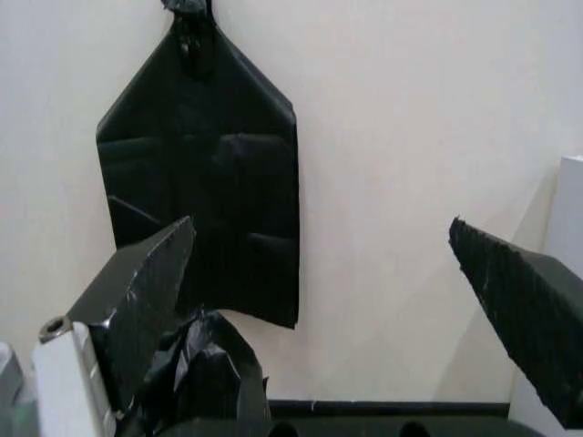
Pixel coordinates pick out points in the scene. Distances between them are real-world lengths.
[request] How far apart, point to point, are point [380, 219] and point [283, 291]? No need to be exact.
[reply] 0.19 m
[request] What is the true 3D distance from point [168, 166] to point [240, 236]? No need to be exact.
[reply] 0.14 m
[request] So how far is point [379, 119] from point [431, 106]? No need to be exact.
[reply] 0.08 m
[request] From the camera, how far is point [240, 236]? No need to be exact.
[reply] 0.48 m
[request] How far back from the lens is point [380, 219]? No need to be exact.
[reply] 0.50 m
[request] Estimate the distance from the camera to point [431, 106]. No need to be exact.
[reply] 0.46 m
